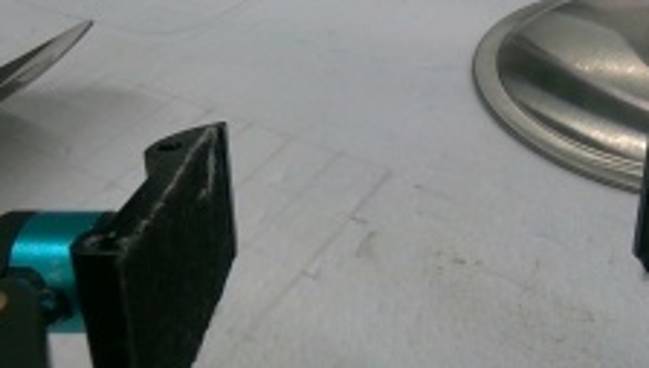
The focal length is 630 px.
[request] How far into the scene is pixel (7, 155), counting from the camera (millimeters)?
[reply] 232 millimeters
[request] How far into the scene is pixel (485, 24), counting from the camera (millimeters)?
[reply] 271 millimeters
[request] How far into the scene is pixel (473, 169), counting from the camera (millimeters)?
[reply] 198 millimeters
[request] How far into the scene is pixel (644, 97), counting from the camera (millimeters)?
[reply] 204 millimeters
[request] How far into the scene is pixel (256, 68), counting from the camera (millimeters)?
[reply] 261 millimeters
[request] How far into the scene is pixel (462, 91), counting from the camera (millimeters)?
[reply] 233 millimeters
